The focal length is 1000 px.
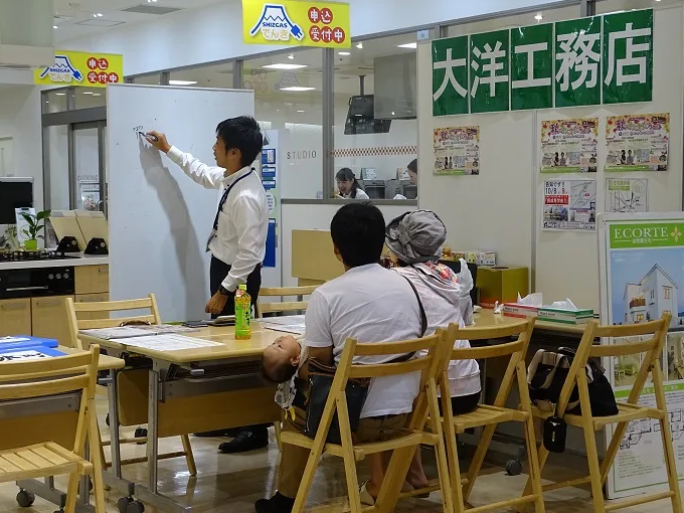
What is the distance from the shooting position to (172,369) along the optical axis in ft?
14.5

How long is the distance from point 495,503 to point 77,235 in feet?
15.7

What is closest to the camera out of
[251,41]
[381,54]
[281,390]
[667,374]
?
[281,390]

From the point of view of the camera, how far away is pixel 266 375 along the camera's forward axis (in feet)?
13.1

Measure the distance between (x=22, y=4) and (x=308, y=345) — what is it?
4.10 meters

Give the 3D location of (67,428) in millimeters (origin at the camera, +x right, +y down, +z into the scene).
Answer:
(-1109, 694, 4023)

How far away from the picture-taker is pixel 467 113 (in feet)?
19.5

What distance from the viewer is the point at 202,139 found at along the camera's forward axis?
20.3ft

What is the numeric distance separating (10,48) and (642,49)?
4107mm

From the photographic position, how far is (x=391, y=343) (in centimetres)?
363

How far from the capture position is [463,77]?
598 centimetres

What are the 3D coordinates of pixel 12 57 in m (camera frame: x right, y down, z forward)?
(-2.23, -1.35, 6.72)

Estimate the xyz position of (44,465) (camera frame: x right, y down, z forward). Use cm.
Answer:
(-100, 70, 336)

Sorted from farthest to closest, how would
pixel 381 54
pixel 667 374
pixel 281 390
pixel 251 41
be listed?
1. pixel 381 54
2. pixel 251 41
3. pixel 667 374
4. pixel 281 390

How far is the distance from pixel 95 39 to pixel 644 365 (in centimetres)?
1105

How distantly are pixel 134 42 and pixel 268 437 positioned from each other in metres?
8.27

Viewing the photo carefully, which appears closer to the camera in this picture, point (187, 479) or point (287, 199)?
point (187, 479)

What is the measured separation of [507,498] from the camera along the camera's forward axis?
484 centimetres

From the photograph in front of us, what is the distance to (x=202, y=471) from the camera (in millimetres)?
5212

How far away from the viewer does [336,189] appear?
952 cm

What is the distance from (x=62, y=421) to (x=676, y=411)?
286 cm

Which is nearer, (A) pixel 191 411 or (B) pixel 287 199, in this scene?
(A) pixel 191 411

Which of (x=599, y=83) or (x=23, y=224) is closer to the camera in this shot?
(x=599, y=83)
